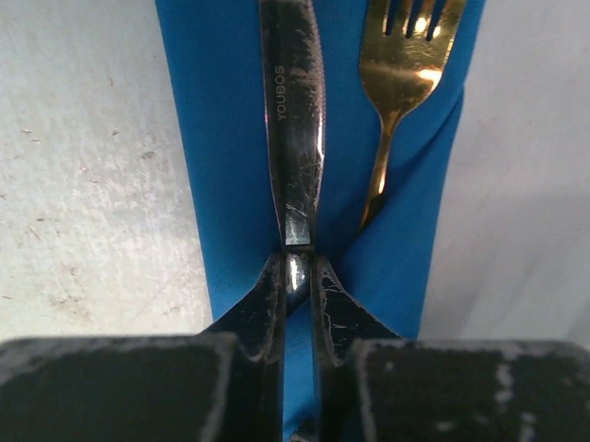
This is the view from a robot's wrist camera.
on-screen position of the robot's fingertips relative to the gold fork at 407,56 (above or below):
below
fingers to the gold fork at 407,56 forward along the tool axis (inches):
1.2
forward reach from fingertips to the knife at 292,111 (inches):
0.5
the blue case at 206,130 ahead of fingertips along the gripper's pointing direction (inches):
0.7
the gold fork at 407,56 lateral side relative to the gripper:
right
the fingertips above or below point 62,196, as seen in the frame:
below
